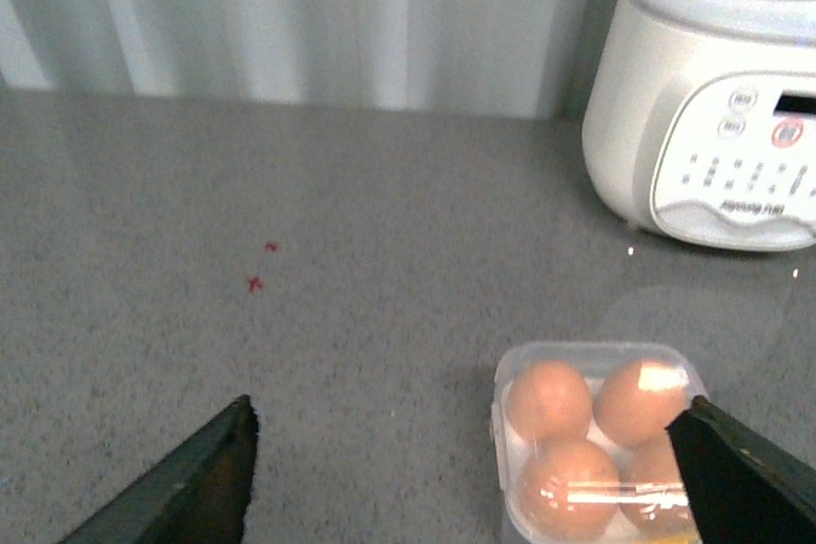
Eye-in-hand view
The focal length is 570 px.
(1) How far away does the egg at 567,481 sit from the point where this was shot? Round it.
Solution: Approximately 9 inches
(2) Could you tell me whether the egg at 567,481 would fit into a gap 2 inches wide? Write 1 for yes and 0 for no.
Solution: 1
